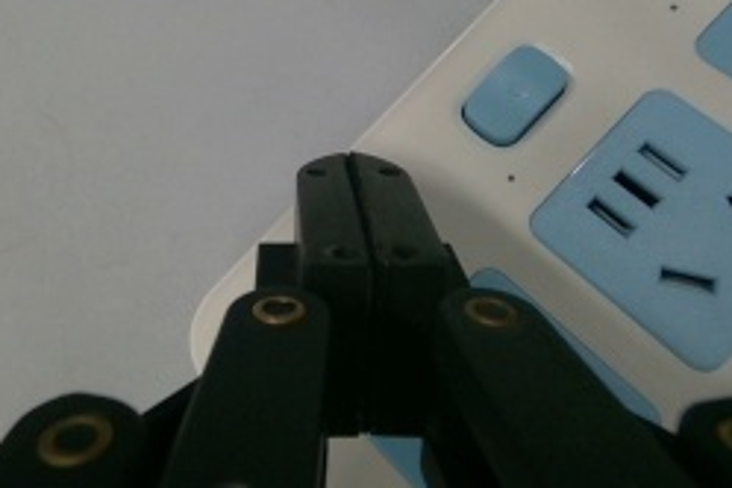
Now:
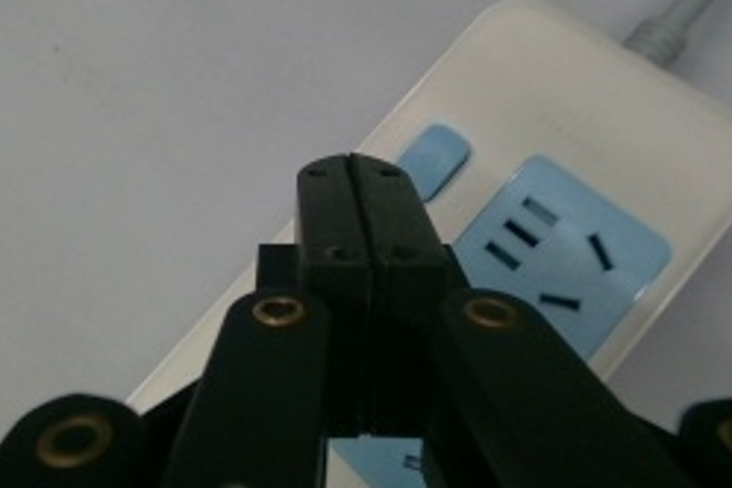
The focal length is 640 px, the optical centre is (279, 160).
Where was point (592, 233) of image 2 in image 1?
out of view
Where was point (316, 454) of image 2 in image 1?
on the gripper
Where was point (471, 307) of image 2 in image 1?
on the gripper
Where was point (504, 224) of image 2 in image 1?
out of view
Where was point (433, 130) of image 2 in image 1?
out of view
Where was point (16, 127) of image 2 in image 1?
out of view
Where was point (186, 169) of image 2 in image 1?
out of view
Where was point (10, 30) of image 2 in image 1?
out of view
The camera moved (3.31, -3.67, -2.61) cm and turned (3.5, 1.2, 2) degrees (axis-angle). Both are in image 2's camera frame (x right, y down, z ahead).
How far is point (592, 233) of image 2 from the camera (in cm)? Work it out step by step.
Match in image 1: out of view, so can't triangulate
Depth by eye ≈ 13.2 cm
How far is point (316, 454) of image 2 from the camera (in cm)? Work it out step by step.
Match in image 1: it moves with the camera, so can't triangulate
Depth by eye ≈ 5.2 cm
